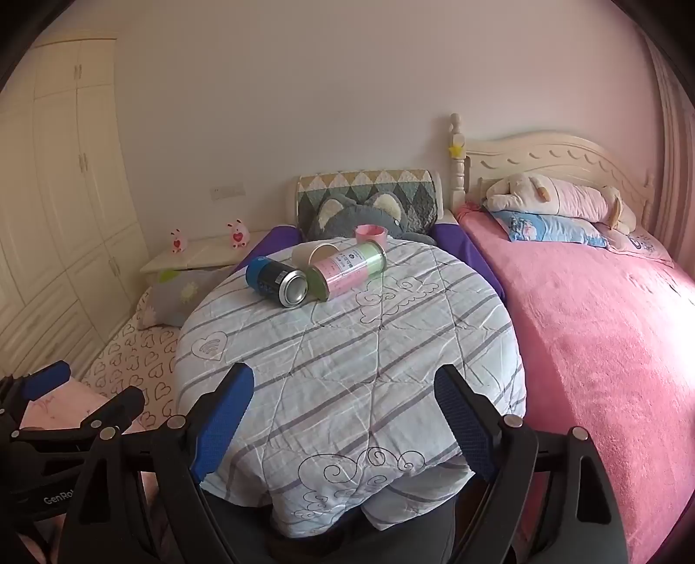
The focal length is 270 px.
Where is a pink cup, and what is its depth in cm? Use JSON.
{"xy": [365, 230], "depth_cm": 55.3}
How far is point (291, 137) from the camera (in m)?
1.246
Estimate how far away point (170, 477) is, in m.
0.050
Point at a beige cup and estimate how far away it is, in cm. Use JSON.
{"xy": [307, 253], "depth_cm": 48.5}
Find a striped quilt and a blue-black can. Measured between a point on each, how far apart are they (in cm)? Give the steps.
Striped quilt: pixel (343, 425), depth ≈ 25.6 cm
Blue-black can: pixel (269, 277), depth ≈ 43.6 cm
Gap across the image ≈ 20.8 cm
Depth gap = 43.6 − 25.6 = 18.0 cm
Total distance = √(gap across the image² + depth gap²) = √(20.8² + 18.0²) = 27.5 cm
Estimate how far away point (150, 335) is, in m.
1.110
